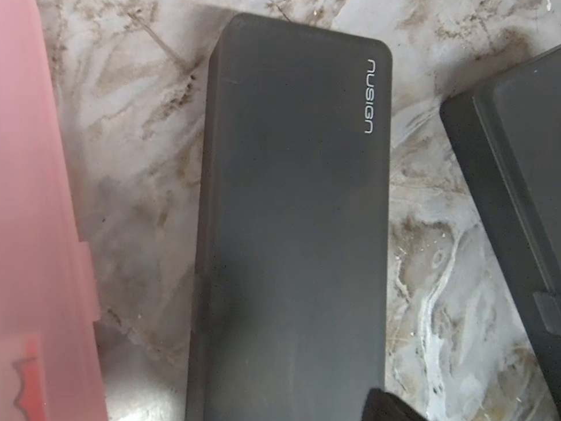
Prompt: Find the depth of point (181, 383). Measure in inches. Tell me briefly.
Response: I'd say 5.8 inches.

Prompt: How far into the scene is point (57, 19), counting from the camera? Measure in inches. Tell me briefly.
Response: 5.1 inches or so.

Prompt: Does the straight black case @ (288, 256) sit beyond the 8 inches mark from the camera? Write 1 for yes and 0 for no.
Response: 0

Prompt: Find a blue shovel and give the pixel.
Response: I can't find the blue shovel in this picture.

